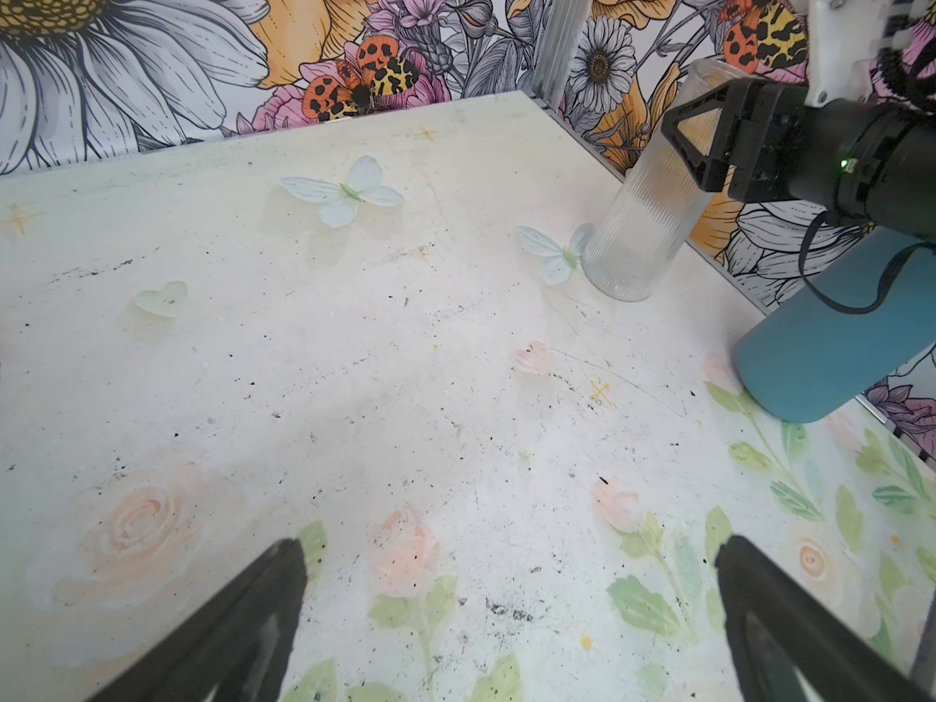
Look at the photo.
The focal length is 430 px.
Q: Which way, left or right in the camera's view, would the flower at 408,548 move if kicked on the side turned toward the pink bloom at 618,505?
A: left
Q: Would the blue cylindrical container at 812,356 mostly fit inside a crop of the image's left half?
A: no
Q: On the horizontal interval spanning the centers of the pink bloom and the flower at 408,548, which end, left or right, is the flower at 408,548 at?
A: left
